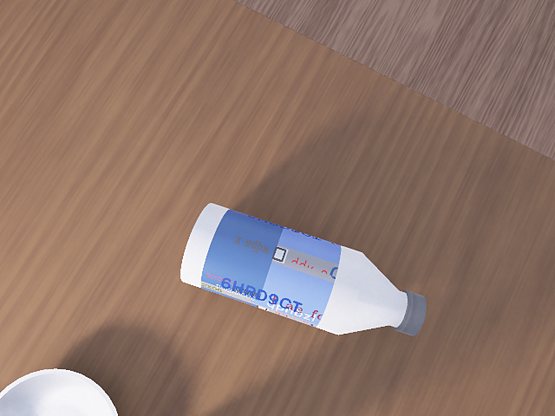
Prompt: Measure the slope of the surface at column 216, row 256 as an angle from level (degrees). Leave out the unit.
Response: 11

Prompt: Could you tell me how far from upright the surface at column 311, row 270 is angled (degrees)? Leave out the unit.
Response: 80

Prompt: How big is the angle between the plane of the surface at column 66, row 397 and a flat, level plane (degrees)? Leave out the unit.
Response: 8

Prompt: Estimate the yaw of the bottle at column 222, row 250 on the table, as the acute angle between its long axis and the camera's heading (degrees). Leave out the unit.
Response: 71

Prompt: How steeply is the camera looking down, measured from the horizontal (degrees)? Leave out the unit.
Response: 80

